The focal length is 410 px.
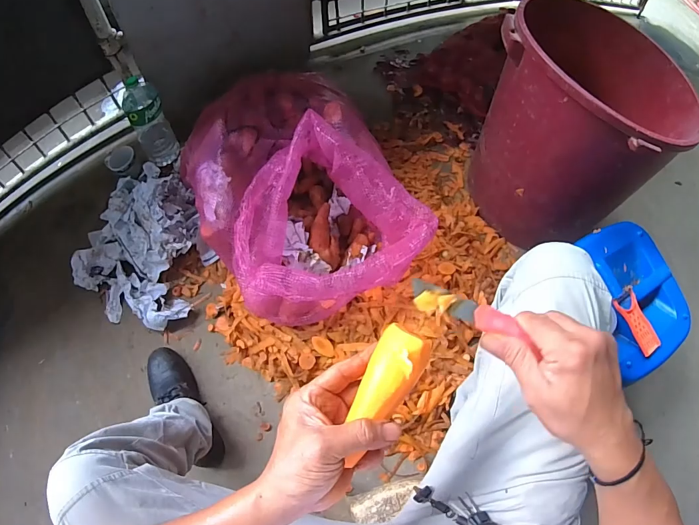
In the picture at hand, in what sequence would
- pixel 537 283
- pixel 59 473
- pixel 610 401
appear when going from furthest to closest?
pixel 537 283 > pixel 59 473 > pixel 610 401

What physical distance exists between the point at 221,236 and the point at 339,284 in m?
0.27

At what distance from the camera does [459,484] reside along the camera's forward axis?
40.9cm

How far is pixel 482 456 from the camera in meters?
0.41

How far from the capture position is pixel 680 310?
1.926ft

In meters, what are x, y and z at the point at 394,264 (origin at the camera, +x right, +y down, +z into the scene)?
(0.079, 0.004, 0.727)

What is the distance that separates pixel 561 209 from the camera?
783mm

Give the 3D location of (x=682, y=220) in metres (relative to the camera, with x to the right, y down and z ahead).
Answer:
(1.105, -0.174, 1.033)

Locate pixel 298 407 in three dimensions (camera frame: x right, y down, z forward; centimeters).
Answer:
(-4.0, 11.2, 30.2)

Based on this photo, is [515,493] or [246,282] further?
[246,282]

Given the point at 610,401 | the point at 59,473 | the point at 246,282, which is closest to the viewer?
the point at 610,401

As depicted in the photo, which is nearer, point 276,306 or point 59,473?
point 59,473

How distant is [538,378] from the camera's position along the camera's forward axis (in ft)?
0.90

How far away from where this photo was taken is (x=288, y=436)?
28.8 cm

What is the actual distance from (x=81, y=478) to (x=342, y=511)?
39.5 cm

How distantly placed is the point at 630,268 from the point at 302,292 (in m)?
0.62

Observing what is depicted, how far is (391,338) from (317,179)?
718 millimetres

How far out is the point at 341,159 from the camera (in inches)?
28.73

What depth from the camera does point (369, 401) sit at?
30.2 cm

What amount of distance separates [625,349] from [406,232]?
1.484 feet

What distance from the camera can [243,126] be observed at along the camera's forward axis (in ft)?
2.73

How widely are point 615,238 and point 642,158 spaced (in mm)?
159
